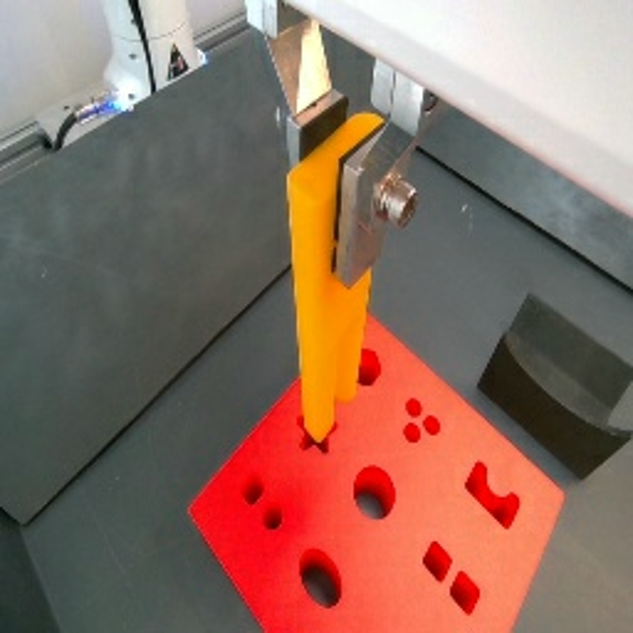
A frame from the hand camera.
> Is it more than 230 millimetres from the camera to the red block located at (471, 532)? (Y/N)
Y
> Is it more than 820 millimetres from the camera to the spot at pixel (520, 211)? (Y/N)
N
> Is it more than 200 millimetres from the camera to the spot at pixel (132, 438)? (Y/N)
Y
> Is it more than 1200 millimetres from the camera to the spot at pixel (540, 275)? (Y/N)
N
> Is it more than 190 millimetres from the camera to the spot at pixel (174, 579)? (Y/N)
Y
